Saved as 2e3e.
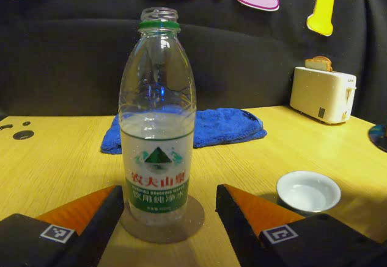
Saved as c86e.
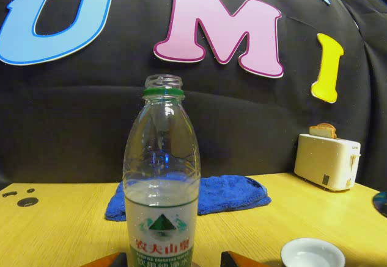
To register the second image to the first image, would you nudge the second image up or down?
Up.
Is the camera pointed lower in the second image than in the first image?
No.
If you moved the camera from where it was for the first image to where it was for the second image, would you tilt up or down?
Up.
